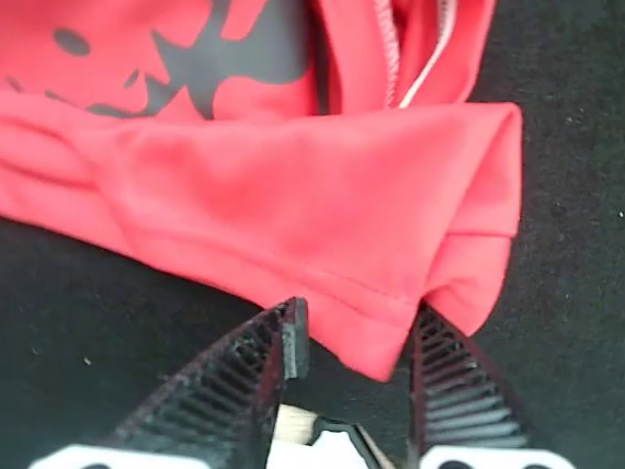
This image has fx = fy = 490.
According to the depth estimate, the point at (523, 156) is sixteen centimetres from the camera.
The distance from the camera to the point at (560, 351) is nineteen centimetres.
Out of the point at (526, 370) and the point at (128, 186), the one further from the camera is the point at (526, 370).
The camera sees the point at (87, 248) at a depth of nineteen centimetres.
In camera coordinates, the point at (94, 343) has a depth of twenty centimetres.
